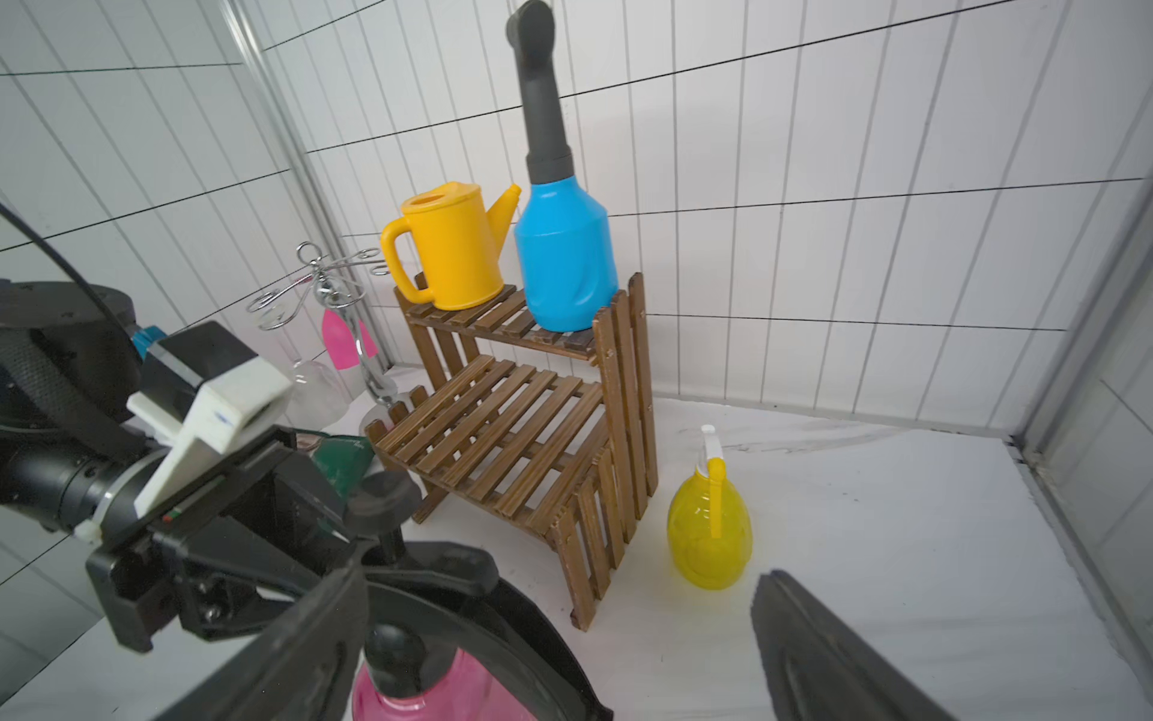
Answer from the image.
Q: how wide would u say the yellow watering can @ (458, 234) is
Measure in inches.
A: 5.2
